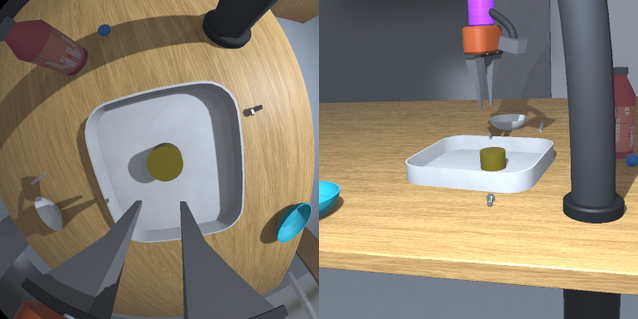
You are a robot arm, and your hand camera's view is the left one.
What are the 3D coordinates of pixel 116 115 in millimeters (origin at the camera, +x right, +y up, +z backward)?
(-72, 73, -223)

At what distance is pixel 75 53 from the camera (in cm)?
16.5

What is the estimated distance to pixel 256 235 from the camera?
0.267 meters

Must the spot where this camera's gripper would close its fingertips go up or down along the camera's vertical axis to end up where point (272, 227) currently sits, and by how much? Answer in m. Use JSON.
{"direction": "down", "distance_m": 0.145}

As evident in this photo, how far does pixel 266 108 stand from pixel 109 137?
0.284m

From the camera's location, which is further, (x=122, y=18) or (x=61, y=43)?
(x=122, y=18)

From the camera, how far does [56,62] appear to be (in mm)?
145

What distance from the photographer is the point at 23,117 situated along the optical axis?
0.805ft

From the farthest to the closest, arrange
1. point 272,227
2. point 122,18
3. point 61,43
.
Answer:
1. point 272,227
2. point 122,18
3. point 61,43

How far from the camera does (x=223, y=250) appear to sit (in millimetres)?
285

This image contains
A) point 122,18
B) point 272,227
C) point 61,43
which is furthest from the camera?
point 272,227

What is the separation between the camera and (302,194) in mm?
227

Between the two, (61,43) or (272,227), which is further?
(272,227)

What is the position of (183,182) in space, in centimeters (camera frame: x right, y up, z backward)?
(4.2, -4.0, -24.2)

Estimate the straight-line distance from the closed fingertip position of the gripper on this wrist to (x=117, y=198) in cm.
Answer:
17.3

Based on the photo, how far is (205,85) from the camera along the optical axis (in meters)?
0.177

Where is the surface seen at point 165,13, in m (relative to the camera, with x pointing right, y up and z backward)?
(0.002, 0.270, -0.165)

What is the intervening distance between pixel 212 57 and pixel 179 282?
0.593 metres

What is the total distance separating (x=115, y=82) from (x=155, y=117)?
94mm

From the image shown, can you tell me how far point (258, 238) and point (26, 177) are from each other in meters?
0.673

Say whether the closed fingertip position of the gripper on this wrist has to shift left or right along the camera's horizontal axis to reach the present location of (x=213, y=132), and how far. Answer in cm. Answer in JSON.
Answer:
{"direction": "right", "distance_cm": 8.6}

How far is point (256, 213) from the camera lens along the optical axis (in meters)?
0.250

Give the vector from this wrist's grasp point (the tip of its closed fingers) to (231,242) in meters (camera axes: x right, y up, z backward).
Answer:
(0.172, -0.170, -0.159)

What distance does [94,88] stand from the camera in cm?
21.6

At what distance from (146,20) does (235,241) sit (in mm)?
516

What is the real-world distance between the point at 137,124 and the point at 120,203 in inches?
6.11
